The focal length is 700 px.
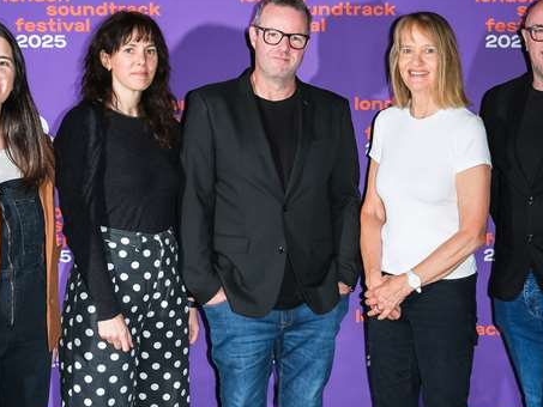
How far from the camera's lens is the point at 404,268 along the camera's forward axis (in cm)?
249

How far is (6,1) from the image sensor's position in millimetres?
3289

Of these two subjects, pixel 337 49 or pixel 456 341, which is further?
pixel 337 49

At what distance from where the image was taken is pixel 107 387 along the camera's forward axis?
2384 millimetres

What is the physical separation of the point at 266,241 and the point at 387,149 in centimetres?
57

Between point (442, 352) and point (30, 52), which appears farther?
point (30, 52)

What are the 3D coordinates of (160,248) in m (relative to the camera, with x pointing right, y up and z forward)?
(-0.38, -0.16, 2.47)

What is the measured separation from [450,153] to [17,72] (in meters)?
1.49

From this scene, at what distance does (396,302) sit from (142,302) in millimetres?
887

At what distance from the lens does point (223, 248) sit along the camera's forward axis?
257cm

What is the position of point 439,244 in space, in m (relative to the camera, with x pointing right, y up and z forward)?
(0.60, -0.15, 2.46)

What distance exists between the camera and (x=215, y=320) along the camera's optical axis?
259 centimetres

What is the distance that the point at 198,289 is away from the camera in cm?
252

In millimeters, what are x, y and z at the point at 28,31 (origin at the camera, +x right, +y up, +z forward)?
(-1100, 781, 3286)

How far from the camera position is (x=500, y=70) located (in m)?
3.17

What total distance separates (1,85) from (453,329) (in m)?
1.71

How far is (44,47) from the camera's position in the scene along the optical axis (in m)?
3.29

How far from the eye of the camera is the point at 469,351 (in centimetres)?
247

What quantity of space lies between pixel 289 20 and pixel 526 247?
46.9 inches

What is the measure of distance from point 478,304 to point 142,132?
1.78 meters

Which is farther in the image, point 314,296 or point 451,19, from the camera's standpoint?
point 451,19
